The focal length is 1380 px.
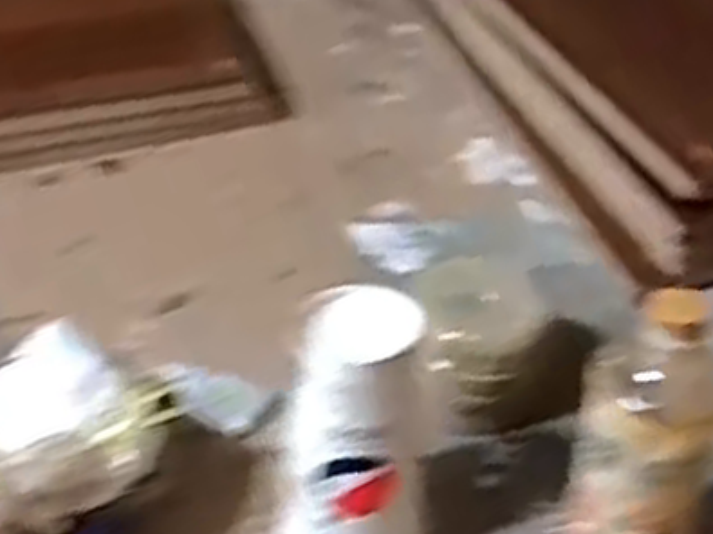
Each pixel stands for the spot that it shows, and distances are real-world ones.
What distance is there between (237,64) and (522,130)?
0.881 feet

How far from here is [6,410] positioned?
30.86 inches

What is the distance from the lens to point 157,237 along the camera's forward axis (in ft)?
3.474

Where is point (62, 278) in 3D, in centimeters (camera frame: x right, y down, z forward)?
(-21.3, 0.9, 101.8)

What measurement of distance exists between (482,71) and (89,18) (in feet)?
1.262

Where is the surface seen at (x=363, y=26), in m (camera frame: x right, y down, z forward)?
(0.008, -0.226, 1.298)

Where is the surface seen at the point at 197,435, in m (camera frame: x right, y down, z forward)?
(-0.099, 0.107, 0.879)

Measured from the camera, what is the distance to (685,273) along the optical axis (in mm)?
995

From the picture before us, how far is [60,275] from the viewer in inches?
40.23

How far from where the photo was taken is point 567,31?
130.7 cm

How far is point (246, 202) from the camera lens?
1092 millimetres

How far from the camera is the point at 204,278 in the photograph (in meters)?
1.028

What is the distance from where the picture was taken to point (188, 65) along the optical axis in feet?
4.113

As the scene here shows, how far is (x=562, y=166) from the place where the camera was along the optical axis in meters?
1.100

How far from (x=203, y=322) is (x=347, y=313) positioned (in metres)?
0.279

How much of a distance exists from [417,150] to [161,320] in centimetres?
28.0

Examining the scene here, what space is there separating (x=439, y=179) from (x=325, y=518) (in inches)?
16.42
